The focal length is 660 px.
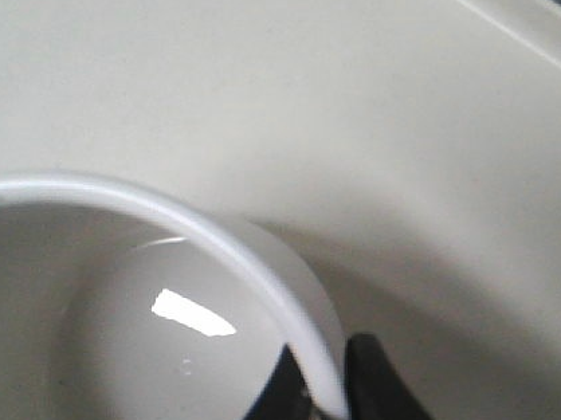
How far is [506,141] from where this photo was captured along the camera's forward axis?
18.7cm

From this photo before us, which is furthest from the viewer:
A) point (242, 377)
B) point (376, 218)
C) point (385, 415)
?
point (376, 218)

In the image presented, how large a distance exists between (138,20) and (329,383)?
0.161 meters

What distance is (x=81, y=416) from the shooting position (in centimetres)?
17.0

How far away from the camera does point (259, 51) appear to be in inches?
8.24

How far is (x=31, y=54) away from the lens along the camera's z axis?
22.6 centimetres

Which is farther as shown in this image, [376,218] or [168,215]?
[376,218]

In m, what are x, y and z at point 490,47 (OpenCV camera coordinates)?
(0.062, -0.048, 0.193)

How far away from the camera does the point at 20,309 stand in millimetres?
156

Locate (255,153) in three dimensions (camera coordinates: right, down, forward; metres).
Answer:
(-0.008, -0.017, 0.203)

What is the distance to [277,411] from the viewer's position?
0.088 m

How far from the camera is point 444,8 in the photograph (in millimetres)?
198

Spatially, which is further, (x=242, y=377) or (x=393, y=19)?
(x=393, y=19)

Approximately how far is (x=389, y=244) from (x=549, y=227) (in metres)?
0.045

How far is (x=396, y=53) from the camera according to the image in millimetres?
199

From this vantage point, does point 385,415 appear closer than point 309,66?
Yes

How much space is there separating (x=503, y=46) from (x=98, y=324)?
138 millimetres

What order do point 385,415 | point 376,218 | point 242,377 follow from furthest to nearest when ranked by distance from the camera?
1. point 376,218
2. point 242,377
3. point 385,415

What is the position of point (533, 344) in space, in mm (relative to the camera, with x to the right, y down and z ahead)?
(69, 36, 176)

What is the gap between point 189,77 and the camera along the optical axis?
0.212 m

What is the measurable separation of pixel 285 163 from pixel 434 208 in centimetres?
4.7

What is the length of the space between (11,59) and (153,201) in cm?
15.6

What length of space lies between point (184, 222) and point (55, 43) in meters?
0.154
